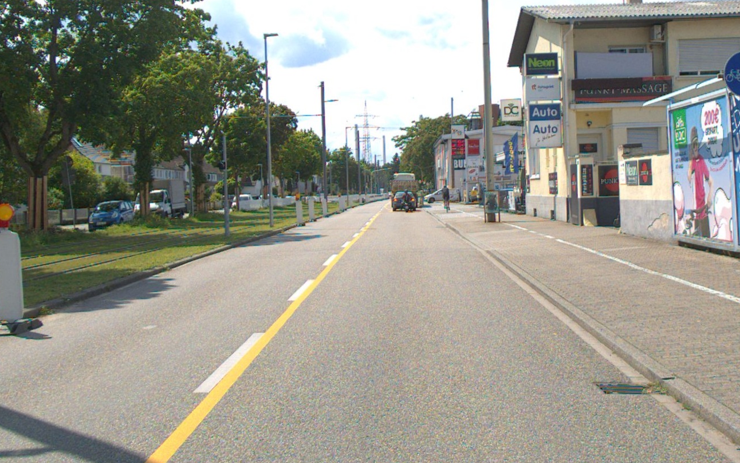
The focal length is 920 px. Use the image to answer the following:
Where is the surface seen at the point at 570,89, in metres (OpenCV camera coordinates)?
(7.38, -5.01, 33.59)

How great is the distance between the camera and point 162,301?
14158 mm

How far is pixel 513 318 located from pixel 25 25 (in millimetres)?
34666

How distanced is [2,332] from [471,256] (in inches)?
460

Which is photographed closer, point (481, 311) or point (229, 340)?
point (229, 340)

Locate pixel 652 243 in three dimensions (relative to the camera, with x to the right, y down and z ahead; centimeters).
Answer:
(641, 27, 2065)

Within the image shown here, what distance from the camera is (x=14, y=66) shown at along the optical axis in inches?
1337

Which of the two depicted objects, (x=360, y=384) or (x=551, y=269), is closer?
(x=360, y=384)

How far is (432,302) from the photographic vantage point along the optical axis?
1290 centimetres

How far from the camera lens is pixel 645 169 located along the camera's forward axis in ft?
73.9

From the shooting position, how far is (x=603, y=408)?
21.6 feet

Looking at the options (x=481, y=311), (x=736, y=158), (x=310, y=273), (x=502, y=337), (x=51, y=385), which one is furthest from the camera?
(x=310, y=273)

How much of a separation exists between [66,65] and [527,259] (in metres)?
31.5

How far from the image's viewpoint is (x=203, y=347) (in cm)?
940

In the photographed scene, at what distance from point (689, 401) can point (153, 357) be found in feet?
16.4

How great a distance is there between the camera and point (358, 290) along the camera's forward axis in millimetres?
14363

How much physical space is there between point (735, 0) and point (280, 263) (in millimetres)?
27701

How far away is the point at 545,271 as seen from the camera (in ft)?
54.1

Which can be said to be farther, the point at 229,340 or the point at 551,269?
the point at 551,269

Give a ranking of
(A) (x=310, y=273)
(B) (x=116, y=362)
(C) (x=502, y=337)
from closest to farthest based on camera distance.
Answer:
(B) (x=116, y=362) → (C) (x=502, y=337) → (A) (x=310, y=273)

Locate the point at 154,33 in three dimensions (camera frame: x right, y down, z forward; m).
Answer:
(-8.51, -7.49, 37.09)

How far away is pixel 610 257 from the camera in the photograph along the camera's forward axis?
18.3m

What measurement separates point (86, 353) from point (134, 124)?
4457 centimetres
